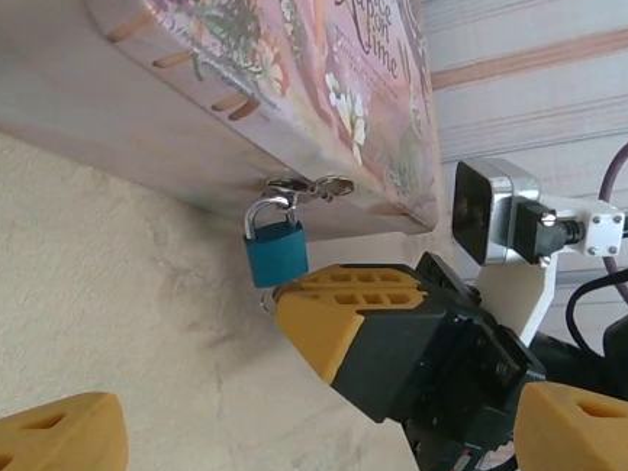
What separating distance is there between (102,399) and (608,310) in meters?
0.761

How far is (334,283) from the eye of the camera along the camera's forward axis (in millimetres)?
259

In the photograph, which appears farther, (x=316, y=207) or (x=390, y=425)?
(x=390, y=425)

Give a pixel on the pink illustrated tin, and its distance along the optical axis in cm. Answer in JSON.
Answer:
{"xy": [215, 6], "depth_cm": 13.6}

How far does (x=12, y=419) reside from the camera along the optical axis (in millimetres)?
82

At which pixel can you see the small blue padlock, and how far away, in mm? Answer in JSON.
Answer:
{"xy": [279, 251], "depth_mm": 231}

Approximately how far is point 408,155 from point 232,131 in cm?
13.3

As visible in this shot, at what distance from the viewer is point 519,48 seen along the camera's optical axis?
76.1cm

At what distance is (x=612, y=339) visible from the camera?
0.871 feet

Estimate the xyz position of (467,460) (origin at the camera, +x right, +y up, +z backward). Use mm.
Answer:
(65, -95, -243)

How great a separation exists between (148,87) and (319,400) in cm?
25.6

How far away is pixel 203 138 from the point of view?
6.89 inches

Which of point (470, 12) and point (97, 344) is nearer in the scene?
point (97, 344)

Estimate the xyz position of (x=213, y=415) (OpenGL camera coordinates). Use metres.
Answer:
(-0.045, -0.080, -0.257)

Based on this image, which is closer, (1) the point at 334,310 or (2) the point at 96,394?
(2) the point at 96,394

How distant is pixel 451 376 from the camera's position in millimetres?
255

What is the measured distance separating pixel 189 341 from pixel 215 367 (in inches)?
0.88

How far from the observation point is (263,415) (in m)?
0.295

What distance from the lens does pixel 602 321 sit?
2.393ft
